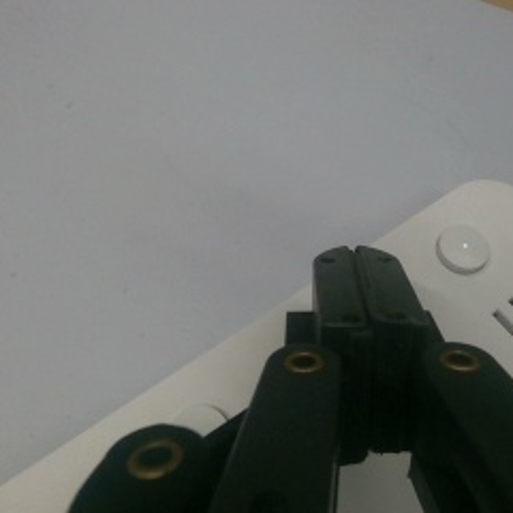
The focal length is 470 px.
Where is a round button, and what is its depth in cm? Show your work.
Pixel: (467, 249)
Endpoints: (437, 250), (488, 250)
Apparent size = 488 - 437 = 51 px
Physical size ≈ 1.4 cm
Distance from the camera = focal length × physical size / apparent size = 470 × 1.4 / 51 = 12.9 cm
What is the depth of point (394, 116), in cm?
18.9
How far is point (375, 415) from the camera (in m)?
0.078
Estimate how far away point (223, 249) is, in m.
0.156
